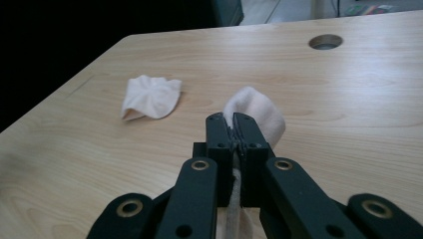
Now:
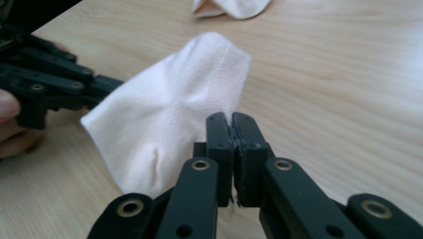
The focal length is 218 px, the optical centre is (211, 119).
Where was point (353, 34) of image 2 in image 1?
hidden
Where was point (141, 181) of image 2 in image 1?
out of view
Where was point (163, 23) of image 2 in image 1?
[100, 127]
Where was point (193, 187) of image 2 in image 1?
on the gripper
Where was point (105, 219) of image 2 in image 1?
on the gripper
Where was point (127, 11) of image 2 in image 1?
[71, 117]
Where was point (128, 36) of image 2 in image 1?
[72, 142]
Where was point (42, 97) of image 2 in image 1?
moved
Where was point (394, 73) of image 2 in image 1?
hidden
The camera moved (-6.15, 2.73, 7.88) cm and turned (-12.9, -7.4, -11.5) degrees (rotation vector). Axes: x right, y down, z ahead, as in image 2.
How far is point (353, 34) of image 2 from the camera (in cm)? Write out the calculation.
Match in image 1: hidden, so can't triangulate
Depth: about 18.8 cm
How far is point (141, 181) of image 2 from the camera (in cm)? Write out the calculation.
Match in image 1: out of view, so can't triangulate
Depth: about 12.0 cm
